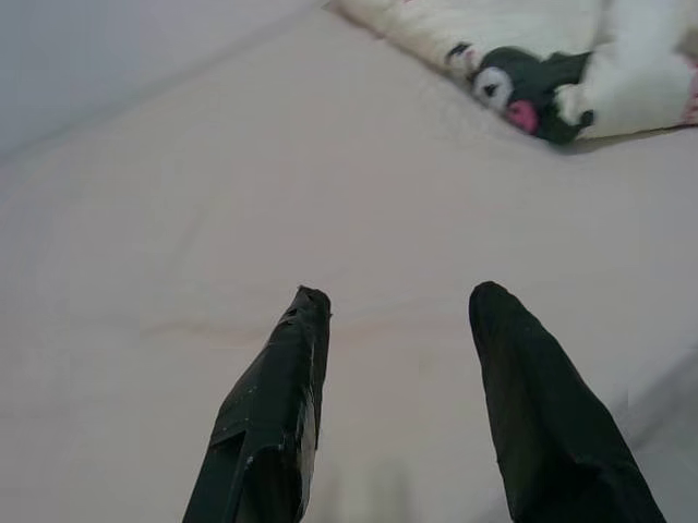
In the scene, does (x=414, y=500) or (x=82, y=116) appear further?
(x=82, y=116)

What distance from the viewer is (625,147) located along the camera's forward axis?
1.571 ft

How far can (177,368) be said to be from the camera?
1.424 ft

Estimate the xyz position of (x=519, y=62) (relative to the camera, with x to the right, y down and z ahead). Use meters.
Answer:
(0.197, -0.234, 0.526)

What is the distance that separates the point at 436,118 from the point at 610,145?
205 millimetres

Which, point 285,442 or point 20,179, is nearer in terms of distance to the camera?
point 285,442

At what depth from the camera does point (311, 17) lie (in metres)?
0.850

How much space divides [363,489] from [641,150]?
43.7 centimetres

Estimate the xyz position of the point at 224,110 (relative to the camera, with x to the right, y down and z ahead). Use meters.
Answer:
(-0.217, -0.252, 0.750)

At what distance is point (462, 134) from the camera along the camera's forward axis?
548 mm

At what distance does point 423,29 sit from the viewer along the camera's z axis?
63.5cm

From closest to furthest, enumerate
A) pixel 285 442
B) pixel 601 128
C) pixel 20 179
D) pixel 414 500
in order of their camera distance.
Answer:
1. pixel 285 442
2. pixel 414 500
3. pixel 601 128
4. pixel 20 179

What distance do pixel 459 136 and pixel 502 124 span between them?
5.3 centimetres

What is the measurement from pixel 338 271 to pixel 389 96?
0.305 metres

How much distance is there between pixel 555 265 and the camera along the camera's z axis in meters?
0.415

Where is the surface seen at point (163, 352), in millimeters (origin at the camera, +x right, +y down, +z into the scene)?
(-191, 93, 449)

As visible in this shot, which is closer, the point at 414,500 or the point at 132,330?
the point at 414,500

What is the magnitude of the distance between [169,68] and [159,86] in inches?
1.54

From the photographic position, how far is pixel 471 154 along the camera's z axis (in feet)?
1.724

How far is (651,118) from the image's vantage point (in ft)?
1.483

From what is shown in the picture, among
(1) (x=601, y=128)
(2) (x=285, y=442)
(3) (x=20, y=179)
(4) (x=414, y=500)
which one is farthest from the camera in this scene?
(3) (x=20, y=179)

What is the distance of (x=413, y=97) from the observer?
24.41 inches
